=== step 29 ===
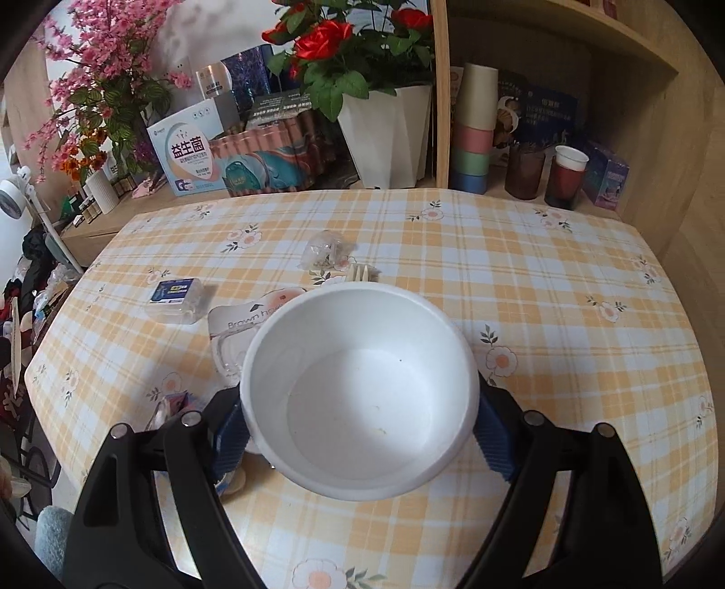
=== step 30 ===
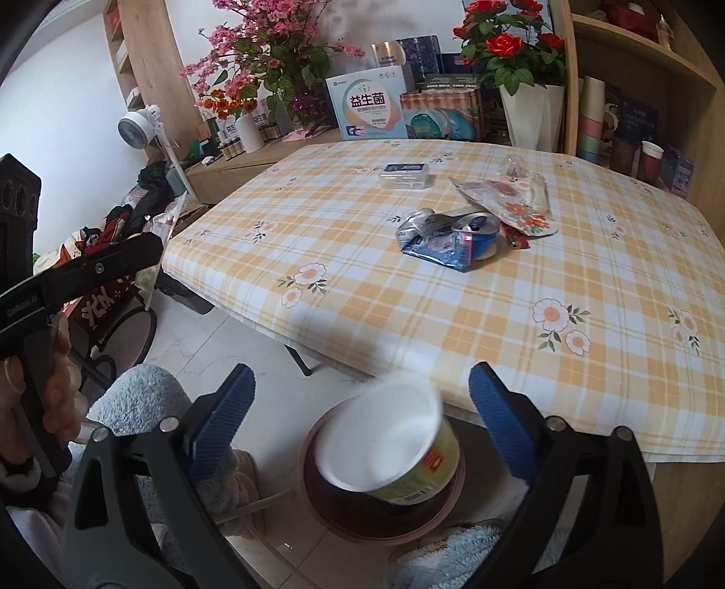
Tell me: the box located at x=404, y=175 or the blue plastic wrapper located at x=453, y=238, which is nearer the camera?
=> the blue plastic wrapper
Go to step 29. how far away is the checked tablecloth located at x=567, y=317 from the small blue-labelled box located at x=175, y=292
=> approx. 441 millimetres
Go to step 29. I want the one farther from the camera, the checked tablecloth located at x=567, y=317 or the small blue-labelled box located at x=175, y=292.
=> the small blue-labelled box
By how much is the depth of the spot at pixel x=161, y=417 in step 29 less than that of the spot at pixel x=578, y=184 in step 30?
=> 190 millimetres
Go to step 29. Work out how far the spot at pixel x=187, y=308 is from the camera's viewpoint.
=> approx. 274 millimetres
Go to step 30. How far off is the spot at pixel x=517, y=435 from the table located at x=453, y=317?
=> approx. 180 millimetres
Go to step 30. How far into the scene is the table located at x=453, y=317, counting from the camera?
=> approx. 244 millimetres
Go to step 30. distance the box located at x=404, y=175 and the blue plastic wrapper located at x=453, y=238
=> approx. 193 millimetres
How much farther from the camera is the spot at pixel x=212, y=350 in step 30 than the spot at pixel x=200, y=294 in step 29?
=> 647 millimetres
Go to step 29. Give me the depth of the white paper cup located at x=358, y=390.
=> approx. 114 millimetres
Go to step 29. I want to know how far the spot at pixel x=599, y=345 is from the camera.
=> approx. 205 millimetres
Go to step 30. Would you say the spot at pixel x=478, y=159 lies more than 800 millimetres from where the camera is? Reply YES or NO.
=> NO
